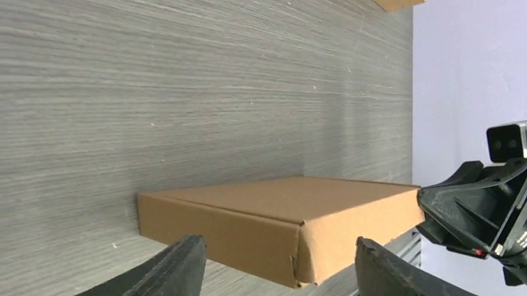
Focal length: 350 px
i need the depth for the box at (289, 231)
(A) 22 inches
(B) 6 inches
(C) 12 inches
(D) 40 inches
B
